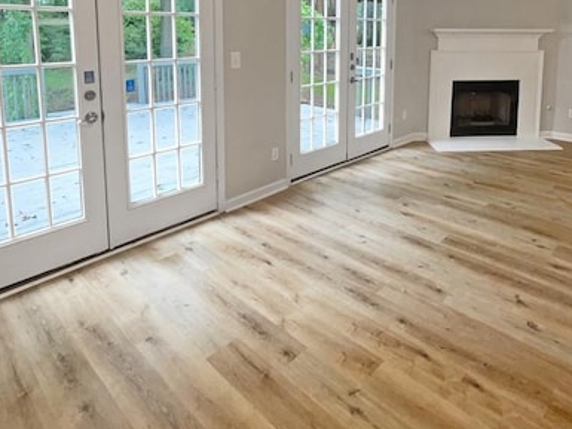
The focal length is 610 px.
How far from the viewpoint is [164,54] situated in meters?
4.41

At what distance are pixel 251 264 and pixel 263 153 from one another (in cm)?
176

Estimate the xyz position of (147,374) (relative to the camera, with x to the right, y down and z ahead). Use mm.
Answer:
(-620, 725, 2745)

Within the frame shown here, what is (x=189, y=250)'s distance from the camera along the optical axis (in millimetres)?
4295

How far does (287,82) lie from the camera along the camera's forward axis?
18.6 feet

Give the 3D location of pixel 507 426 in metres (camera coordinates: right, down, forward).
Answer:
(0.88, 0.85, 2.33)

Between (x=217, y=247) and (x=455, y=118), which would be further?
(x=455, y=118)

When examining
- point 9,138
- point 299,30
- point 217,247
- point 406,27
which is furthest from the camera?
point 406,27

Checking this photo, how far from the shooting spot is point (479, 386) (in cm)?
261

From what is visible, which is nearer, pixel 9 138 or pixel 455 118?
pixel 9 138

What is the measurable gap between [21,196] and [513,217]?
366 centimetres

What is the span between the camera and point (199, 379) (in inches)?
106

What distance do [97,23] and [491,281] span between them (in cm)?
288

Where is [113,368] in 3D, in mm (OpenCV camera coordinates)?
(-787, 710, 2802)

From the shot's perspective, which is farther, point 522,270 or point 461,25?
point 461,25

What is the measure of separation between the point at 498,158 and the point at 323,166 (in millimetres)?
2215

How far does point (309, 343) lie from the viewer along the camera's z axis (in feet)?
9.87

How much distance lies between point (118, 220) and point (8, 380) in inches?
66.7

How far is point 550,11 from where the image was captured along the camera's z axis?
7867 millimetres

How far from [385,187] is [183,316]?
3085mm

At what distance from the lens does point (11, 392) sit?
8.62 feet

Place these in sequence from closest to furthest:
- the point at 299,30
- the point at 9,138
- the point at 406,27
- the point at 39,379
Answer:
1. the point at 39,379
2. the point at 9,138
3. the point at 299,30
4. the point at 406,27

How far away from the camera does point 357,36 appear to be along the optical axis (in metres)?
6.65
